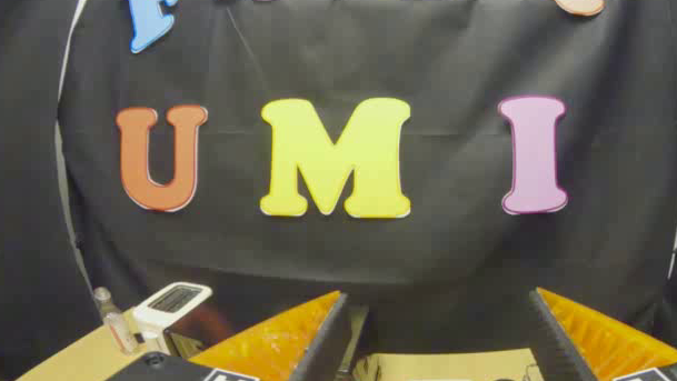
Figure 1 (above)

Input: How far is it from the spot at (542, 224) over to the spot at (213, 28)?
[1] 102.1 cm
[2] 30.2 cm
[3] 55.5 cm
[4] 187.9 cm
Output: 1
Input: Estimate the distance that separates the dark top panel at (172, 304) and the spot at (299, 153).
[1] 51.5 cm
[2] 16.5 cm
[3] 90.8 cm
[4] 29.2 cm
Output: 1
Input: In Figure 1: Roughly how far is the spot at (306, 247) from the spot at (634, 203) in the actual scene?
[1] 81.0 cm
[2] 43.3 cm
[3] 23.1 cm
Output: 1
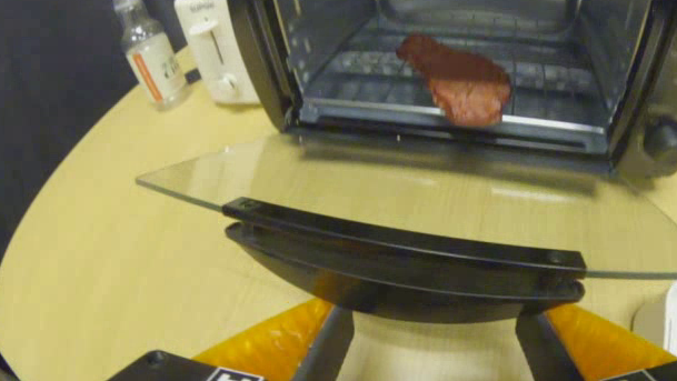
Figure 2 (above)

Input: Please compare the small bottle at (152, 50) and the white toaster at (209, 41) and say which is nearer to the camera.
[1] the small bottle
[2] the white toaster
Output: 2
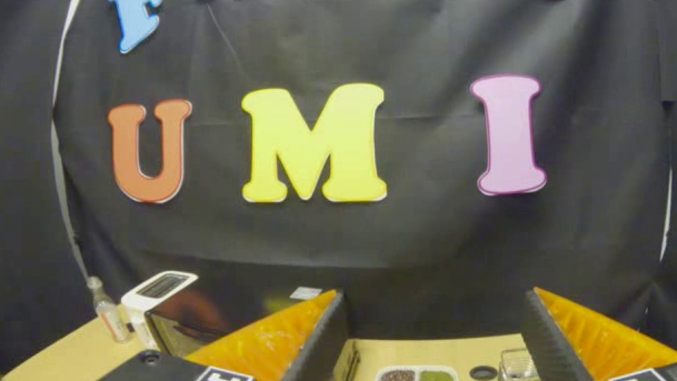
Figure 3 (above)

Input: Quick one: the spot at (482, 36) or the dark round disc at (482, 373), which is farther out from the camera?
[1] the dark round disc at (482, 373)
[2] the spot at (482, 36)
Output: 2
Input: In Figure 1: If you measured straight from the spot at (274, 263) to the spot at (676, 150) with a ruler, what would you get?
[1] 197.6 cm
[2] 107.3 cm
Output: 2
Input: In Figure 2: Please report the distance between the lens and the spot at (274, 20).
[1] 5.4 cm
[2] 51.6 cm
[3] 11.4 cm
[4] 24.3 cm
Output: 4
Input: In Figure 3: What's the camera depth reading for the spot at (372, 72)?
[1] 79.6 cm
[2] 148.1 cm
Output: 1
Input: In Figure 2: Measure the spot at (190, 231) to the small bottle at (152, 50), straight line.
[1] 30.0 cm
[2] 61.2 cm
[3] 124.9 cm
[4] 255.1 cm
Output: 1
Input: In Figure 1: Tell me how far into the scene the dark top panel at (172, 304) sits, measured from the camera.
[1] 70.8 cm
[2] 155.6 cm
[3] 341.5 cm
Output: 1
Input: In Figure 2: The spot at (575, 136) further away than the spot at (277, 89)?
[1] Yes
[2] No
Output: 2
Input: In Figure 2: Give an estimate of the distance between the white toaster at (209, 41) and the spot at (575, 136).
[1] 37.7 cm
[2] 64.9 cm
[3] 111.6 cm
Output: 1
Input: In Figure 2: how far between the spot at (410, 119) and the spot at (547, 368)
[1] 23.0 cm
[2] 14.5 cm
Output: 1
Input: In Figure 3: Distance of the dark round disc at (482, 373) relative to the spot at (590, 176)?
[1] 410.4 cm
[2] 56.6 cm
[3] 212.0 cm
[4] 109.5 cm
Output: 2
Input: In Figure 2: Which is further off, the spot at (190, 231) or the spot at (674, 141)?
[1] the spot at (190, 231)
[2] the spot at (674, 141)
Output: 1
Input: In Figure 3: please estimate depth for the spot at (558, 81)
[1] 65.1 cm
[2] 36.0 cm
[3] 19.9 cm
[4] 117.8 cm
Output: 1
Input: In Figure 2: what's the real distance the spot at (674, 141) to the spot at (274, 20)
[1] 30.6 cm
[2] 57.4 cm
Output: 1
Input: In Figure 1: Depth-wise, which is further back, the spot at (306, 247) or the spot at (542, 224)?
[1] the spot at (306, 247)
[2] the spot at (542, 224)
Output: 1
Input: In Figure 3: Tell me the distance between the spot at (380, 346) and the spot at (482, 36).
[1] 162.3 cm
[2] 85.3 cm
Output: 2
